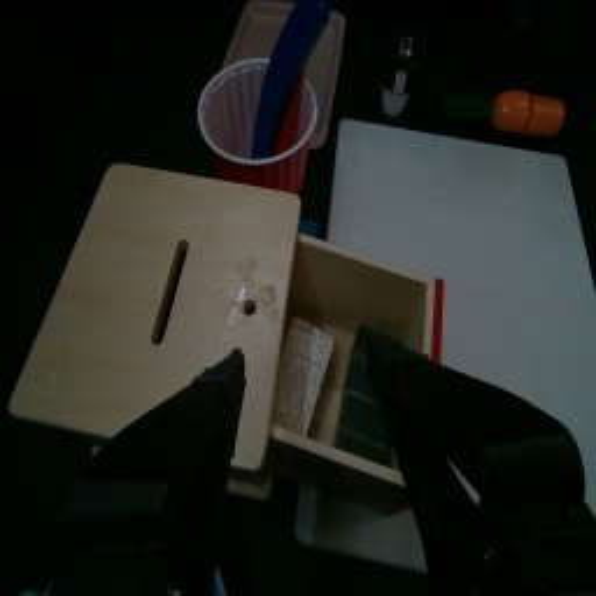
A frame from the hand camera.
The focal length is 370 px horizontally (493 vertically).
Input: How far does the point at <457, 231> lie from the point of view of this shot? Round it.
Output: About 39 centimeters.
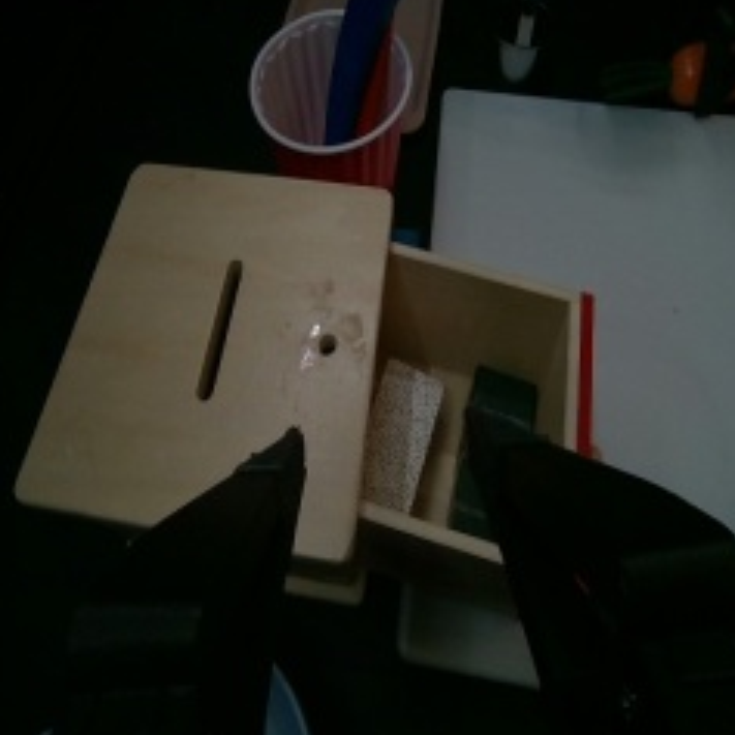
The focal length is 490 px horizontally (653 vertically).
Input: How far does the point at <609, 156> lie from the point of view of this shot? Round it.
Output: About 40 centimeters.
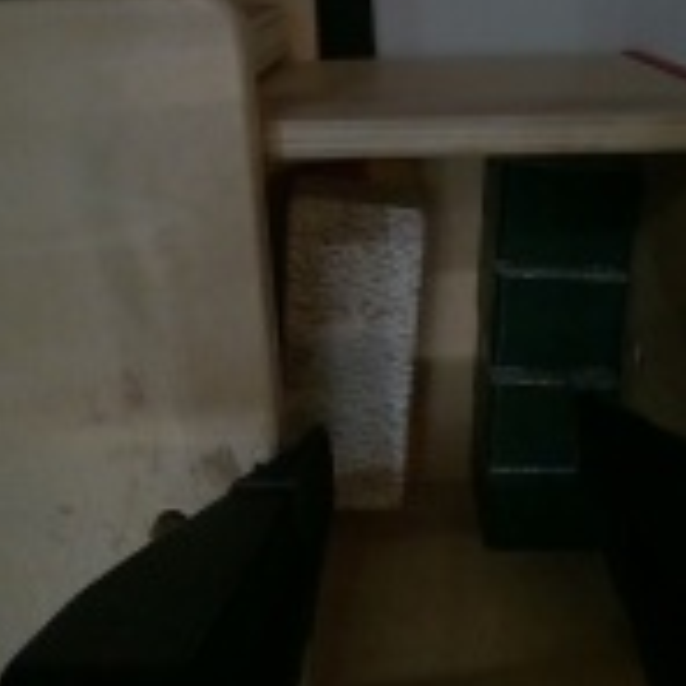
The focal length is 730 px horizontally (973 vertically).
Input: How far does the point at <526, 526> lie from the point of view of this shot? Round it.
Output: About 22 centimeters.
